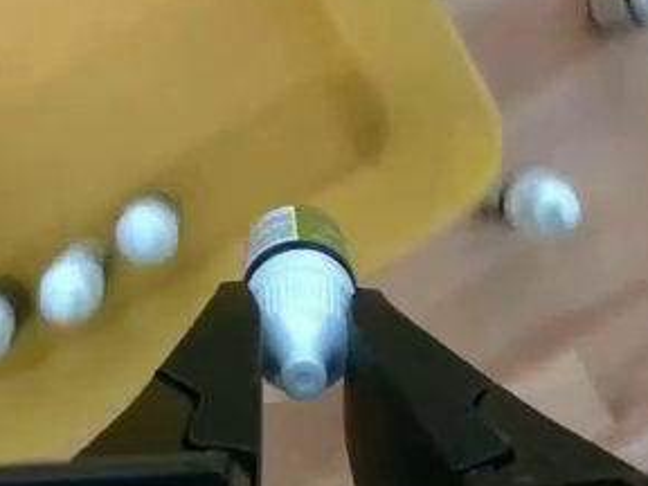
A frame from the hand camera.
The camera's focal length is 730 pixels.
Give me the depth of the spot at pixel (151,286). 23.8 centimeters
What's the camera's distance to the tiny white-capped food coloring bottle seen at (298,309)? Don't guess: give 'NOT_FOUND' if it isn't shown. 9.7 centimeters
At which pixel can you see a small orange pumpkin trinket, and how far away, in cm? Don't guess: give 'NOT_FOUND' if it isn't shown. NOT_FOUND
